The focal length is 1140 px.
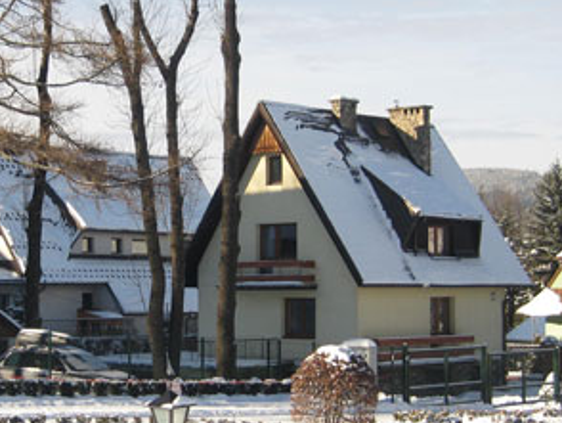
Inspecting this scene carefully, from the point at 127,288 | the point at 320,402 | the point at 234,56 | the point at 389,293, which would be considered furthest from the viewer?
the point at 127,288

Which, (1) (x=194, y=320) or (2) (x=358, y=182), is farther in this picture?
(1) (x=194, y=320)

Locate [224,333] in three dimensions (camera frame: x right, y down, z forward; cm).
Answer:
(-141, 306, 2846)

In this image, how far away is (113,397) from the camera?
2335cm

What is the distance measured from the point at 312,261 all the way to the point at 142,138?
34.0 feet

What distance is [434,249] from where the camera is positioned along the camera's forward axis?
40582 millimetres

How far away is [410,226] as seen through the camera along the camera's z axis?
128ft

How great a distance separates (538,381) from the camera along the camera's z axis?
41.2 metres

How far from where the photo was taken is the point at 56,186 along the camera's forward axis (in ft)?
160

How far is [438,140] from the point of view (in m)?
44.1

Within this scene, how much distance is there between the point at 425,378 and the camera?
3583 centimetres

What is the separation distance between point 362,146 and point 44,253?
14.0 metres

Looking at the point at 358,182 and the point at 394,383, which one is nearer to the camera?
the point at 394,383

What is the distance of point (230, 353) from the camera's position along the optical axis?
28355 mm

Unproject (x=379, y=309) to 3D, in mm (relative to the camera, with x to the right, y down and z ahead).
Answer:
(3180, 3194, 37751)

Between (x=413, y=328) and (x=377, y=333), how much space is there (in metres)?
1.96

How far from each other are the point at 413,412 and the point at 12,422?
31.2ft

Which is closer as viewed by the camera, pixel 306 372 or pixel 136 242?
pixel 306 372

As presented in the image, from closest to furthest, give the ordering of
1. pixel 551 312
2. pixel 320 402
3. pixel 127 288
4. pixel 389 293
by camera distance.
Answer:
1. pixel 320 402
2. pixel 389 293
3. pixel 127 288
4. pixel 551 312

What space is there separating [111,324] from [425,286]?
13.7 meters

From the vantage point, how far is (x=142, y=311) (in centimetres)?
4583

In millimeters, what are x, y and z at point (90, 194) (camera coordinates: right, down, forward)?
(-4384, -398, 26032)

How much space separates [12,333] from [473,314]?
54.0ft
